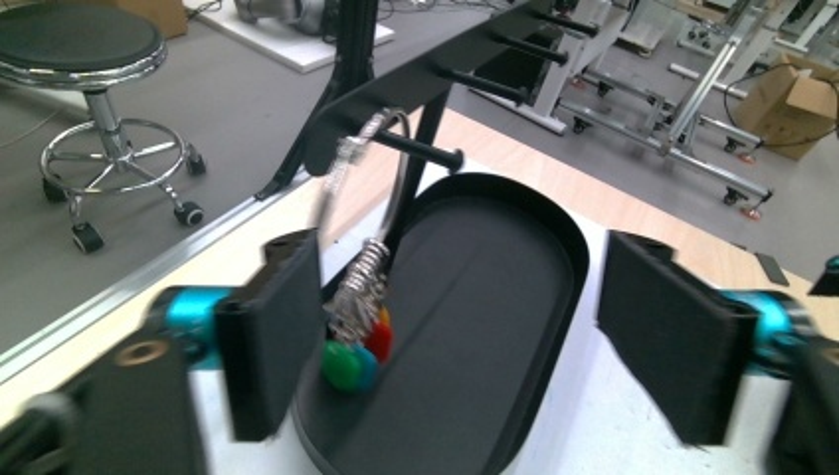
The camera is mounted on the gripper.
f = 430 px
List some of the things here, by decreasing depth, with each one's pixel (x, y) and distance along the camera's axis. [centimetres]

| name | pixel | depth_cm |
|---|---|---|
| cardboard box | [792, 105] | 200.4 |
| metal wheeled frame | [669, 127] | 190.7 |
| black round stool | [90, 50] | 82.1 |
| black smartphone | [768, 264] | 48.4 |
| black oval tray | [487, 274] | 36.0 |
| black hook rack | [430, 76] | 18.8 |

